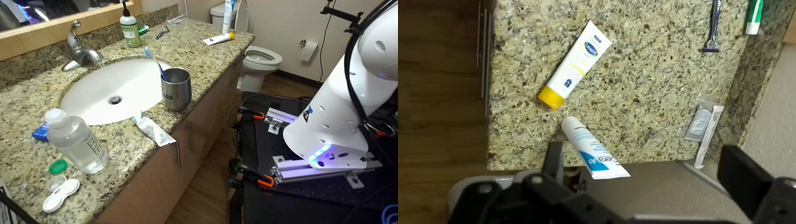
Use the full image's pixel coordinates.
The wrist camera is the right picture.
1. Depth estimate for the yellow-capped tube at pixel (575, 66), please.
51.2 centimeters
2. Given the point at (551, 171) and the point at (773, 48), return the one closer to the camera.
The point at (551, 171)
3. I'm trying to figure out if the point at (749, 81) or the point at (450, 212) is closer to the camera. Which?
The point at (749, 81)
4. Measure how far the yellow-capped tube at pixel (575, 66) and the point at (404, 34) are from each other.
97.0 centimeters
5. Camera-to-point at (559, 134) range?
57.9 centimeters
